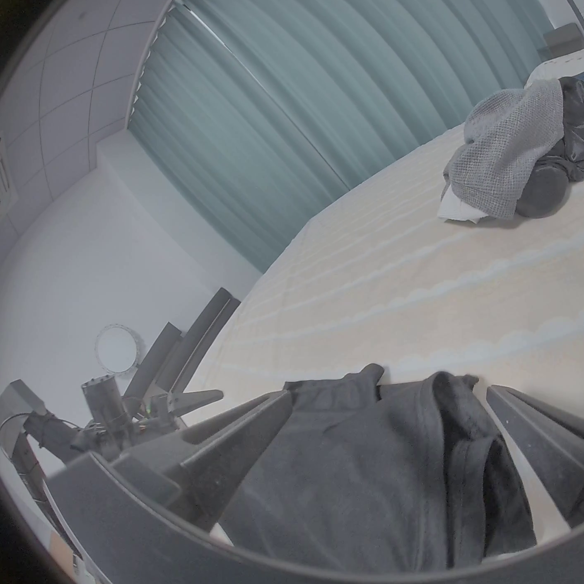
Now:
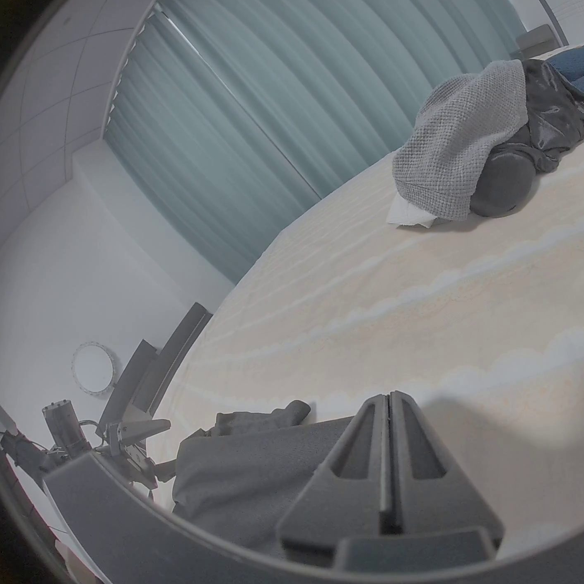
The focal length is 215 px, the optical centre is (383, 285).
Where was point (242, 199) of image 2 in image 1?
[270, 187]
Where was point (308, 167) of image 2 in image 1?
[337, 158]
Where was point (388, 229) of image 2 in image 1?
[436, 222]
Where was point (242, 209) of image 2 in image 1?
[269, 198]
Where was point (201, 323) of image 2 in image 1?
[228, 307]
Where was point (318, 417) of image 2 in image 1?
[394, 377]
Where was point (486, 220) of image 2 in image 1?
[526, 219]
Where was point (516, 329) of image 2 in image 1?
[554, 303]
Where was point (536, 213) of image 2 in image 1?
[568, 217]
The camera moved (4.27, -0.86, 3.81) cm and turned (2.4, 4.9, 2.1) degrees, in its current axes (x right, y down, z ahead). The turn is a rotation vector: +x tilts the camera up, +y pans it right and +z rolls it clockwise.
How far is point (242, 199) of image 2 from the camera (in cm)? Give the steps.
Match in image 1: (270, 187)
Lens distortion: too large to triangulate
Depth ≈ 149.2 cm
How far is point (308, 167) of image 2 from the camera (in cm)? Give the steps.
Match in image 1: (337, 158)
Lens distortion: too large to triangulate
Depth ≈ 130.7 cm
